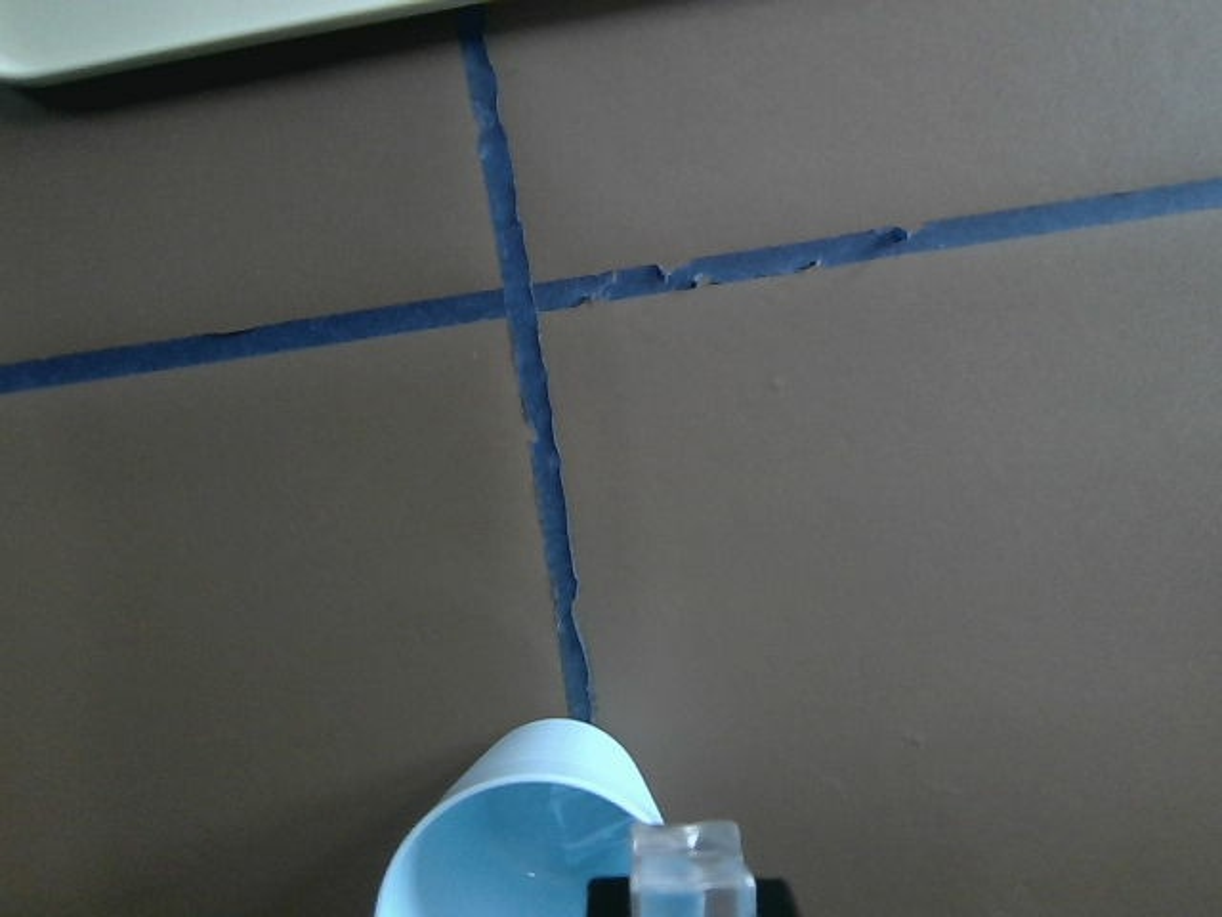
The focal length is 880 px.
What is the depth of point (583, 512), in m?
0.293
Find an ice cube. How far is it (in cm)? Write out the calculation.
Position in the image: (686, 858)
Edge pixels: (631, 869), (747, 869)
Span in pixels = 747 - 631 = 116 px
Real span ≈ 1.9 cm
Depth = focal length · real span / span in pixels = 880 · 1.9 / 116 = 14.4 cm
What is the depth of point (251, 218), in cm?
29.3
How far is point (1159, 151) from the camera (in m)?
0.296
